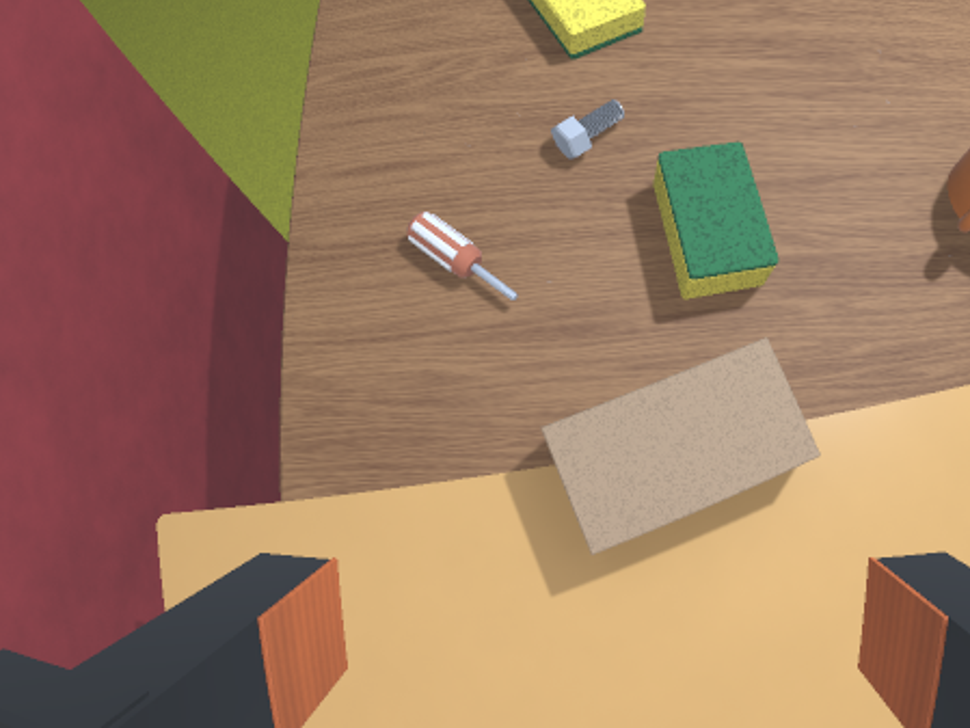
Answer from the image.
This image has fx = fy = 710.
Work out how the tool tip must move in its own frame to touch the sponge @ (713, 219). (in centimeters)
6.7 right, 12.1 up and 30.6 forward

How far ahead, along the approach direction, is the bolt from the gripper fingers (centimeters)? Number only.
34.0

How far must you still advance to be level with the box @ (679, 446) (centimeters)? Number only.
26.1

